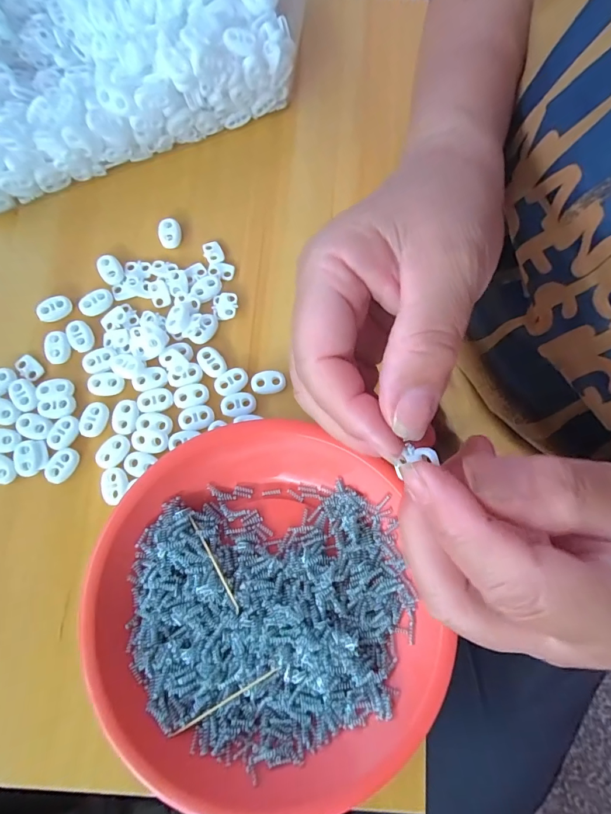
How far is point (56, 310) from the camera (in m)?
0.265
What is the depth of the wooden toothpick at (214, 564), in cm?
22.6
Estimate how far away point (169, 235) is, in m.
0.280
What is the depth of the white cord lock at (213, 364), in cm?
26.0
